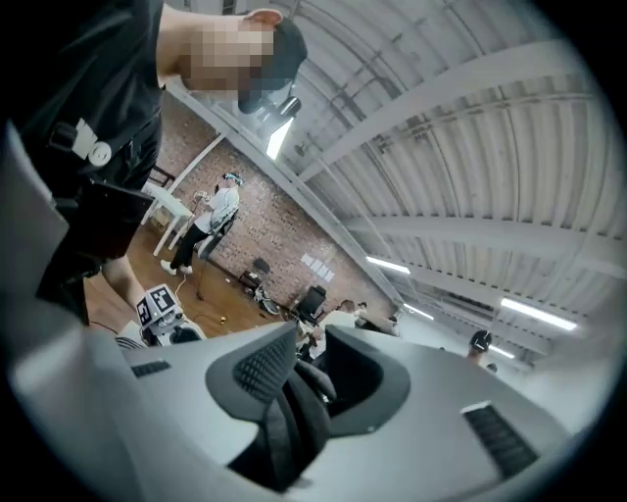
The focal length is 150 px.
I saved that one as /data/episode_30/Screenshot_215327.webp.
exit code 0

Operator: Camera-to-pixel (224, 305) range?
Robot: 6.8 ft
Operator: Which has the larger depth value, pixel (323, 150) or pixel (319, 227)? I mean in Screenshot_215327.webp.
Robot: Pixel (319, 227)
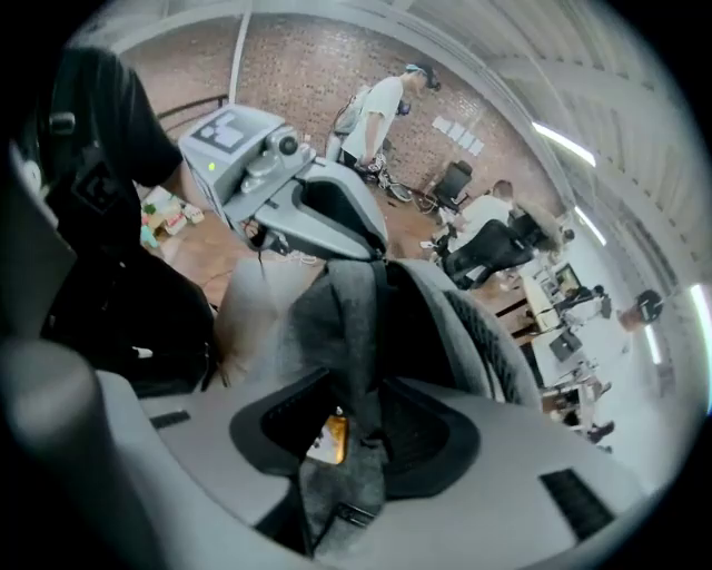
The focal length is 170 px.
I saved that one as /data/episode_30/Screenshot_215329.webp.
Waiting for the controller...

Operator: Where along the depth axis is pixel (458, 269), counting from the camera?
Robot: 4.3 ft
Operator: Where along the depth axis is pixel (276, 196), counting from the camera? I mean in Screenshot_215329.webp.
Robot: 0.4 ft
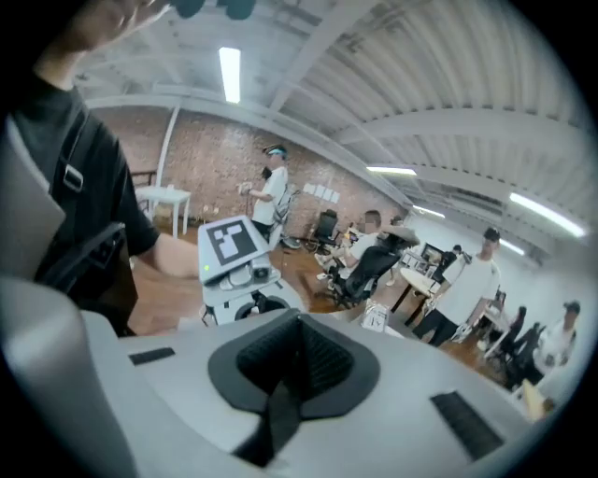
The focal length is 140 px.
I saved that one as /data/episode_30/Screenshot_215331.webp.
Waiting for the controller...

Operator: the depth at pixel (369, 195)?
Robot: 14.1 ft
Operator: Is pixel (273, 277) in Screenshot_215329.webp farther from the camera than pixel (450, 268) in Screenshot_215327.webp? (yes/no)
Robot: No
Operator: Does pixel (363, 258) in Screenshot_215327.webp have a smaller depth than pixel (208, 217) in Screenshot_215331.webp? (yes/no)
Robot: No
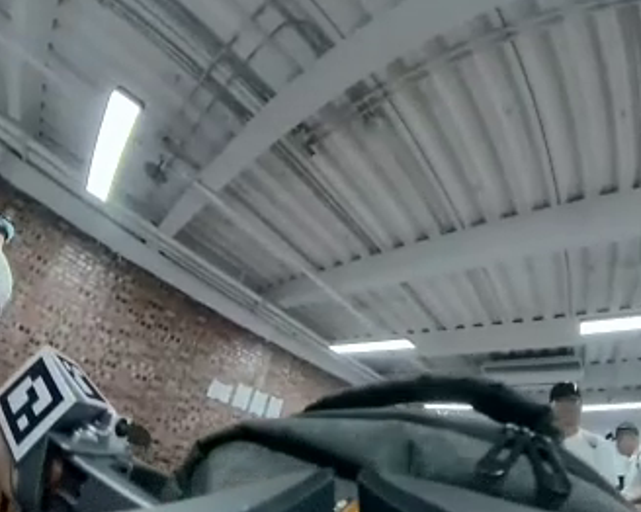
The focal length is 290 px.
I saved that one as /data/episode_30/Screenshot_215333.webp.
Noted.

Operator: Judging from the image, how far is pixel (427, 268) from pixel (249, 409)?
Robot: 9.5 ft
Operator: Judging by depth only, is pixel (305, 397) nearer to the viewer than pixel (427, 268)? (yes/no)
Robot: No
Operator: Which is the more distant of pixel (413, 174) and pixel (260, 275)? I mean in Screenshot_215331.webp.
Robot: Pixel (413, 174)
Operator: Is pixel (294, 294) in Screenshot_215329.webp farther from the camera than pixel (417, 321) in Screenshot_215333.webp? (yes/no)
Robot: No
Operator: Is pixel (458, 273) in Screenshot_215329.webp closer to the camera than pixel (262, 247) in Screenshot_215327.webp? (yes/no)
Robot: Yes
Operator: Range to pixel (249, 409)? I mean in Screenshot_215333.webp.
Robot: 11.5 ft
